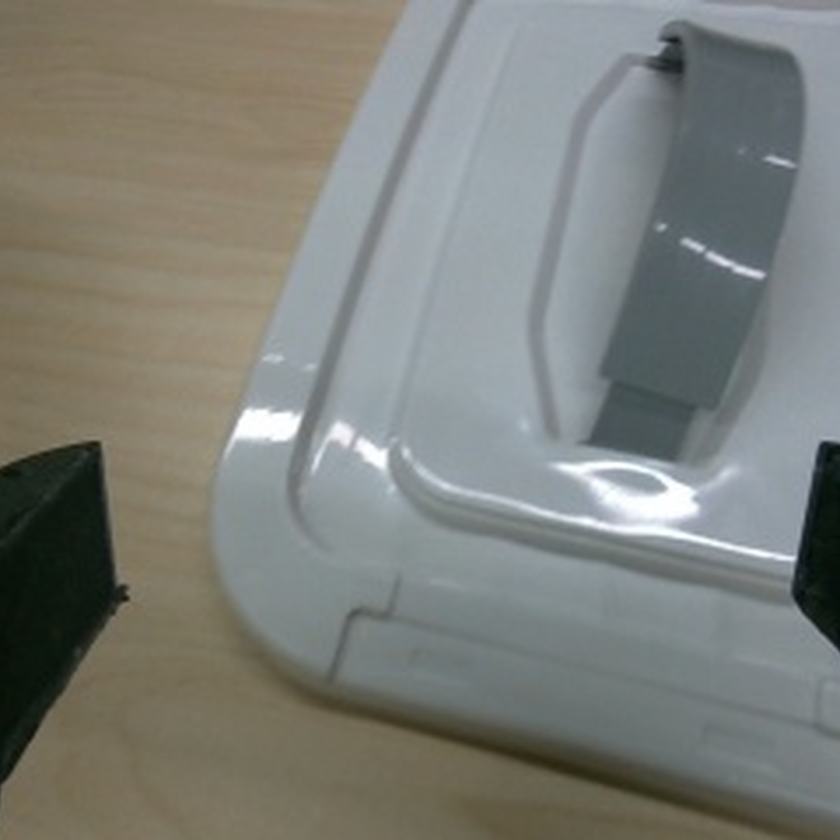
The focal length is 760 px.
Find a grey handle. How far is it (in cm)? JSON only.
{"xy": [705, 225], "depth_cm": 14.8}
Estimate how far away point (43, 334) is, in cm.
20.2
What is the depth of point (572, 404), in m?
0.18
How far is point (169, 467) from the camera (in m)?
0.18
